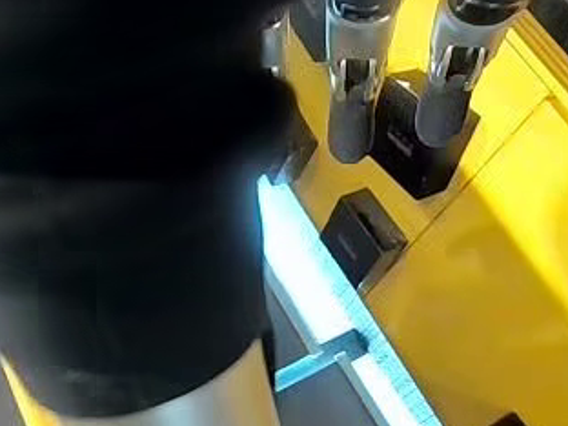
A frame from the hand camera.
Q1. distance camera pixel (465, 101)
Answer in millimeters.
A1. The depth is 168 mm.

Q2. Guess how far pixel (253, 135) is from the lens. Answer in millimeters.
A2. Looks like 67 mm.

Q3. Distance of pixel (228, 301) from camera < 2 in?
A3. No

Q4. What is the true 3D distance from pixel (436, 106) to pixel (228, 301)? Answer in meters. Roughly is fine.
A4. Roughly 0.12 m.

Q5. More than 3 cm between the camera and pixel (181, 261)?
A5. Yes

